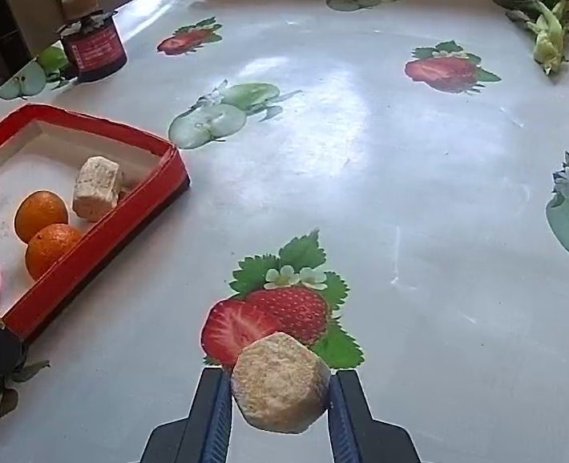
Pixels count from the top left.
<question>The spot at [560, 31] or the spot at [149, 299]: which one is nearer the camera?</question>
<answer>The spot at [149, 299]</answer>
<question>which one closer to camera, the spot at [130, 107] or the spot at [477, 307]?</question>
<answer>The spot at [477, 307]</answer>
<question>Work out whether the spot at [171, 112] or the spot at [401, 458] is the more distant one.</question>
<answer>The spot at [171, 112]</answer>
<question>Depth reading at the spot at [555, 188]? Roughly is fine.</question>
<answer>25 cm</answer>
